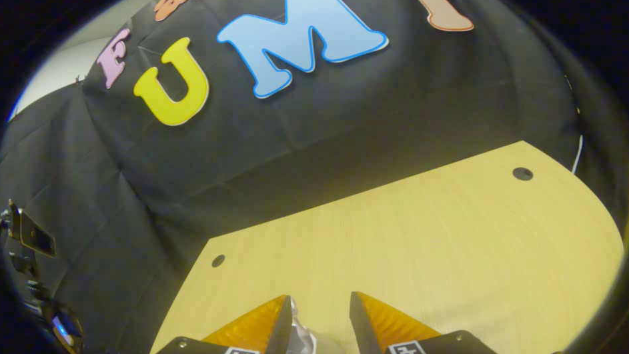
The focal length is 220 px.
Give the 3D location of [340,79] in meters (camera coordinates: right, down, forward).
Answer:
(0.056, -0.244, 0.431)

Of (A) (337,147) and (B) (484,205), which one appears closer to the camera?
(B) (484,205)

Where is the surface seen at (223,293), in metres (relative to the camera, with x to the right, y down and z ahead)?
(-0.232, 0.318, 0.441)

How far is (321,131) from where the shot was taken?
508mm

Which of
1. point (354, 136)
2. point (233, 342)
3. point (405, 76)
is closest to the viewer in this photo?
point (233, 342)

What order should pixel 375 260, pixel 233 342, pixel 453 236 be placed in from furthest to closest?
1. pixel 375 260
2. pixel 453 236
3. pixel 233 342

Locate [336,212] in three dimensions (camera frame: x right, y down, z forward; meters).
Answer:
(0.056, 0.097, 0.537)

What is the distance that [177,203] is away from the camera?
2.447 feet

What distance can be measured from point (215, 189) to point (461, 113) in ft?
2.448

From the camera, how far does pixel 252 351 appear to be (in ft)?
0.185

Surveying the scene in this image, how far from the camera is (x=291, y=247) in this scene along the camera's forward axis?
49.5 centimetres

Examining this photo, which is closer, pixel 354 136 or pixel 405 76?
pixel 405 76

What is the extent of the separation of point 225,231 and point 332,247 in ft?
1.793

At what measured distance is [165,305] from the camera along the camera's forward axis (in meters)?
0.650

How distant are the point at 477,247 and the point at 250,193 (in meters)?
0.606

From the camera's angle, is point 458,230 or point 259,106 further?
point 259,106

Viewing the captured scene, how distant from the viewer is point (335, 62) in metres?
0.412

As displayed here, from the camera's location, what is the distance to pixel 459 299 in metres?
0.190

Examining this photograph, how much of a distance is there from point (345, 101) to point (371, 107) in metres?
0.057

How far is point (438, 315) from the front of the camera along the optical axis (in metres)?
0.185

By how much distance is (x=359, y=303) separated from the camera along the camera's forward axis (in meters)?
0.115

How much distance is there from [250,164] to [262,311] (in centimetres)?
54.1

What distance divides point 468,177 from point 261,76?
53.0 centimetres
